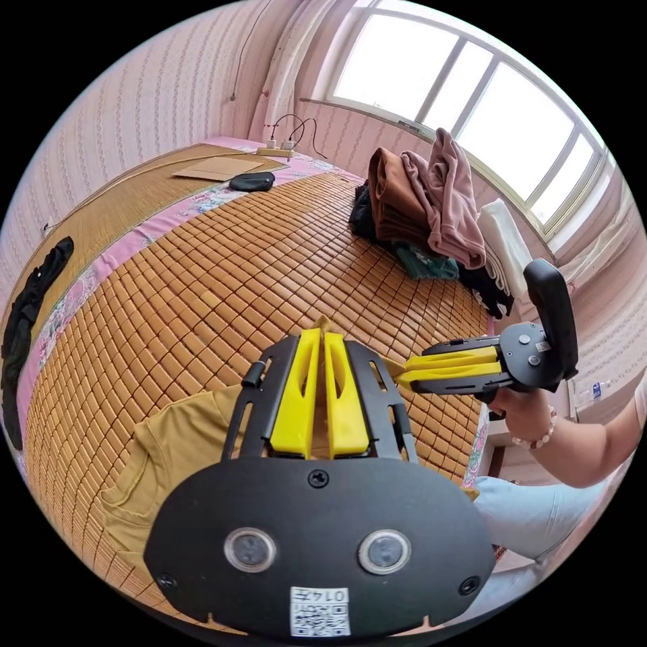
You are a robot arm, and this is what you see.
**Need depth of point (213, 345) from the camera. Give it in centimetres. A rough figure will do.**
28 centimetres

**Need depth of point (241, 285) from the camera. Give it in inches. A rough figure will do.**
14 inches

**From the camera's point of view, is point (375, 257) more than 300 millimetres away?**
yes

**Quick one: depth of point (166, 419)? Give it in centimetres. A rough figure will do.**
20 centimetres

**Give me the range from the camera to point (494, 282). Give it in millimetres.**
499 millimetres

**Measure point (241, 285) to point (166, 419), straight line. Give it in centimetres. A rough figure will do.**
27 centimetres

